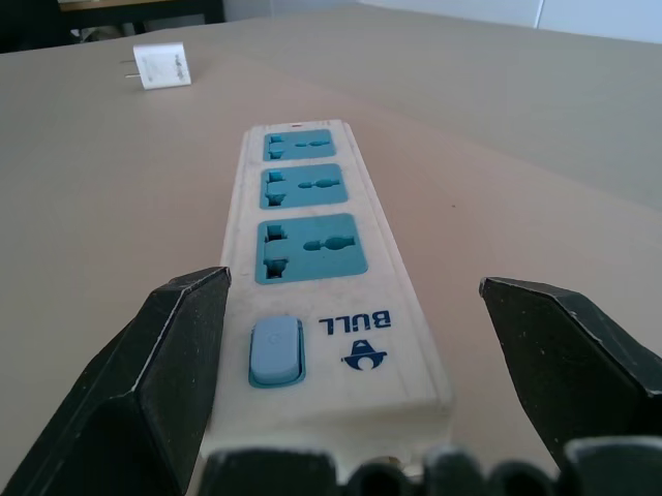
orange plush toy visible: False.
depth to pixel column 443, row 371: 9.2 centimeters.
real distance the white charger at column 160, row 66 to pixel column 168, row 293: 39.2 centimeters.
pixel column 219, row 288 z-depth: 9.7 centimeters.
